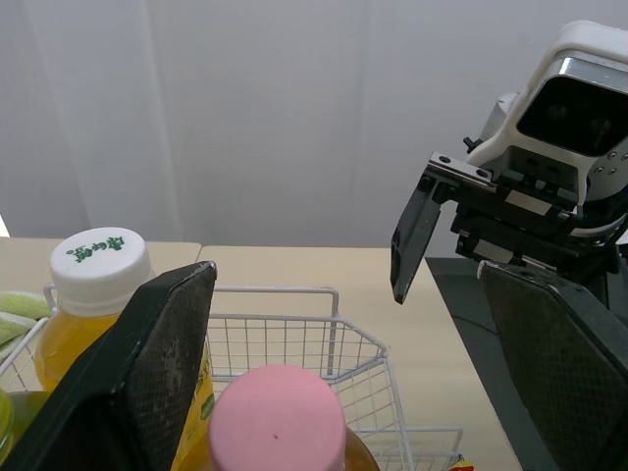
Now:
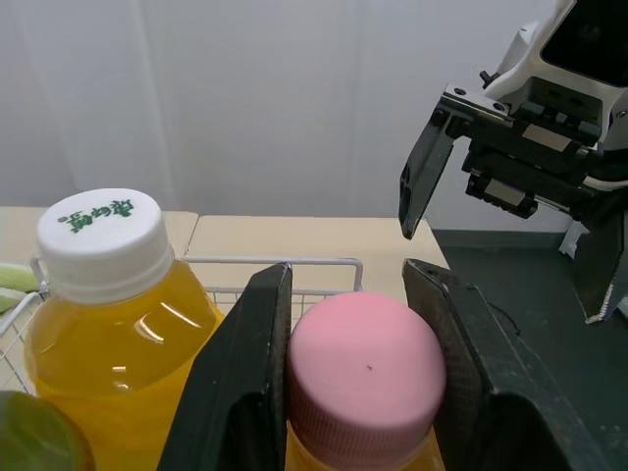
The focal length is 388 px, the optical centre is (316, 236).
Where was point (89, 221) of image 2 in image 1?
[90, 253]
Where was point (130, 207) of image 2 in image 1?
[122, 243]
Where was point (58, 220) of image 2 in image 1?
[66, 252]
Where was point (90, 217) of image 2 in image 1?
[91, 250]
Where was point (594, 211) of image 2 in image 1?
moved
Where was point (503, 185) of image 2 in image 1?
moved
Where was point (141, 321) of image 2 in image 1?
hidden
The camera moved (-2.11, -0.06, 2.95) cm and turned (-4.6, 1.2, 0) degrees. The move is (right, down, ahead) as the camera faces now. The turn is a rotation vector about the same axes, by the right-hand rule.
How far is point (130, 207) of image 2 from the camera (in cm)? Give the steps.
In image 1: (122, 243)
Lens distortion: small
With the camera's turn undone = (122, 243) rotated by (4.6, -1.2, 0) degrees = (111, 212)
Disparity in x = 111 - 130 = -19 px
Pixels from centre = 111 - 316 = -205 px
Depth = (focal length * move right - pixels from centre * move ahead) / disparity = (388 * (-2.11) - (-205) * 2.95) / (-19) = (-818.68 - (-604.75)) / (-19) = -213.93 / (-19) = 11.3 cm
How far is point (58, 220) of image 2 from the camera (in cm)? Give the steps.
In image 1: (66, 252)
Lens distortion: small
With the camera's turn undone = (66, 252) rotated by (4.6, -1.2, 0) degrees = (54, 221)
Disparity in x = 54 - 58 = -4 px, too small to triangulate
Depth by eye: about 9.9 cm
